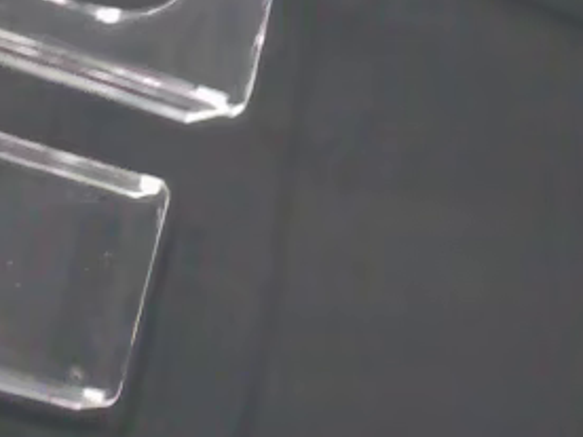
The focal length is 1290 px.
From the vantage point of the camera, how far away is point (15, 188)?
0.495 meters

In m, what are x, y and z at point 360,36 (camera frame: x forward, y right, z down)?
(0.582, 0.031, -0.082)

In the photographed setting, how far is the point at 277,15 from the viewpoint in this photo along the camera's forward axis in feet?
1.882

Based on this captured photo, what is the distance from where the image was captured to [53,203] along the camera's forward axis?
0.497 meters

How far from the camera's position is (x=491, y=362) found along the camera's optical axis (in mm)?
523

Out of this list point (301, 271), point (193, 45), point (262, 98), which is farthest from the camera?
point (262, 98)

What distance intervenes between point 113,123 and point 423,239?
0.136 metres

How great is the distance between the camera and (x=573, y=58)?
616mm

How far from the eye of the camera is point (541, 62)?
608 mm

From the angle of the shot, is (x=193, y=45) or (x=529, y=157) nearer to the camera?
(x=193, y=45)

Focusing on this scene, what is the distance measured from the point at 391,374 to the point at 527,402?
0.195ft

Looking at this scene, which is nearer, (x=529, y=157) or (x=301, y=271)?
(x=301, y=271)

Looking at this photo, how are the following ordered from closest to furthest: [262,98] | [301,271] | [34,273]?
1. [34,273]
2. [301,271]
3. [262,98]

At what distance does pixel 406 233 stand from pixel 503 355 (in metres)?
0.066

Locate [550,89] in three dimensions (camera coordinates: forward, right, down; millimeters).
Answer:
(603, 122, -61)

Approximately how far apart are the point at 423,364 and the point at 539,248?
0.085m

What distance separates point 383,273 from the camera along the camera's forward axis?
0.528m

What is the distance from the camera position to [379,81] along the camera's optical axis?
1.883 feet

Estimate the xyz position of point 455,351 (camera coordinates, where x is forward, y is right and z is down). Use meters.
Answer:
(0.521, 0.067, 0.054)

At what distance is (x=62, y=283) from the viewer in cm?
48.3

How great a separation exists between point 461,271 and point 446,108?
81 millimetres

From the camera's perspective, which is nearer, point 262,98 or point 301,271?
point 301,271

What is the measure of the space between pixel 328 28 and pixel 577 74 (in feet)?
0.412
